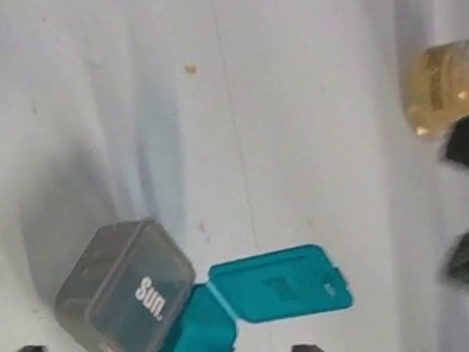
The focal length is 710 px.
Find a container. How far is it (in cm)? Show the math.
Pixel: (126, 291)
Endpoints: (90, 351), (164, 232)
Span in pixels = √((164 − 90)² + (351 − 232)²) = 140 px
True span ≈ 4.0 cm
Depth = focal length × true span ÷ span in pixels = 710 × 4.0 ÷ 140 = 20.3 cm
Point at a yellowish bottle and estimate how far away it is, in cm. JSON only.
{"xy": [466, 73], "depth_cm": 35.2}
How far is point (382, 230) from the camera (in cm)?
35.8
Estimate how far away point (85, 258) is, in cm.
20.9
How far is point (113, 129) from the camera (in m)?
0.22
